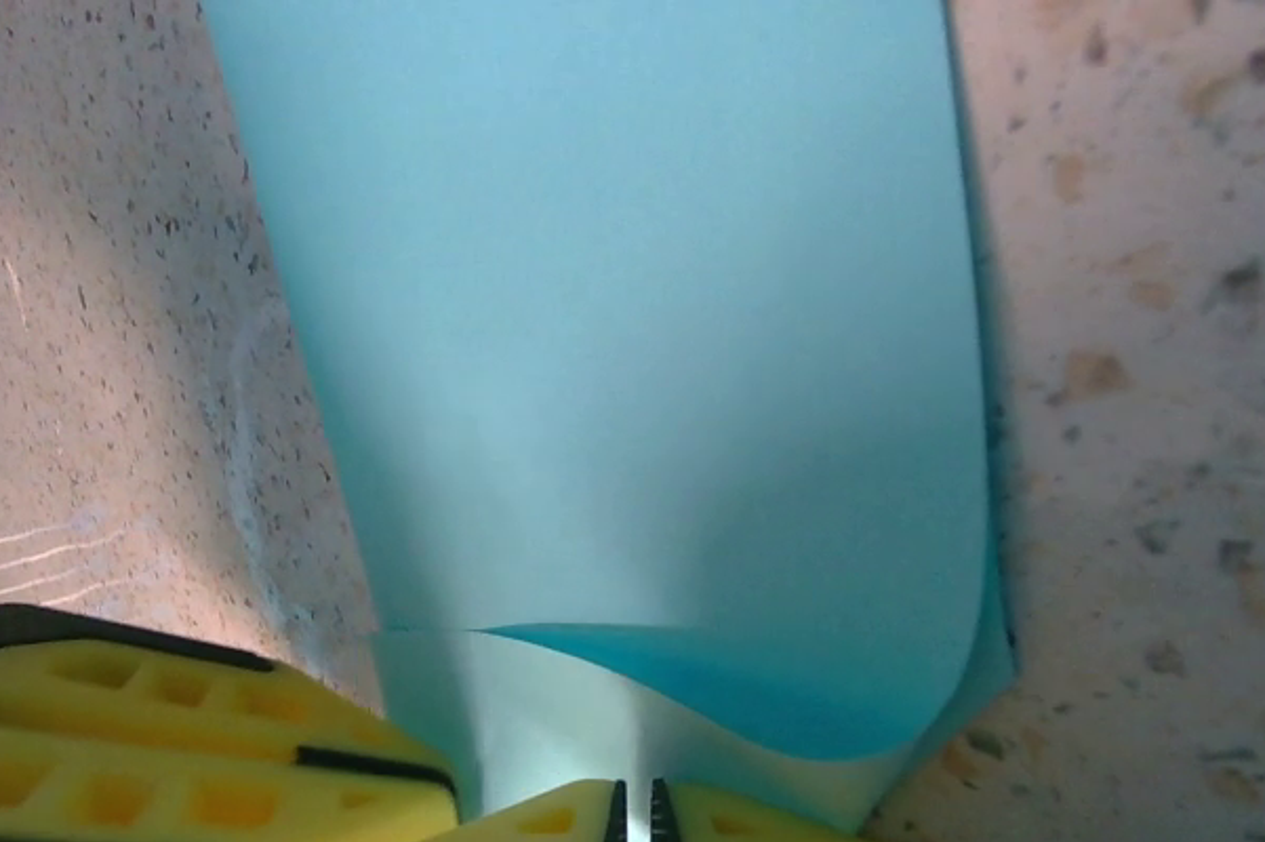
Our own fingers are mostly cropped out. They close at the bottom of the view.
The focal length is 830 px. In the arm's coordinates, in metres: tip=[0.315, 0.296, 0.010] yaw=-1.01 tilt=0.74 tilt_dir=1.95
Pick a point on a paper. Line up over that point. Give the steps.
Paper: at (624, 264)
Where the gripper would land: (657, 808)
Error right in the image: about -0.003 m
Error up in the image: about 0.060 m
Image right, in the arm's axes = (cos(yaw), sin(yaw)) = (cos(-1.01), sin(-1.01)) = (0.532, -0.847)
Image up, in the arm's axes = (-sin(yaw), cos(yaw)) = (0.847, 0.532)
Move = error right * image right + error up * image up = -0.003 * (0.532, -0.847) + 0.060 * (0.847, 0.532) = (0.049, 0.034) m
Target = tip + move = (0.315, 0.296) + (0.049, 0.034) = (0.364, 0.330) m
Length of the move = sqrt(0.049^2 + 0.034^2) = 0.060 m
Lined up to begin with (within 0.02 m)? 0.060 >= 0.02, so no
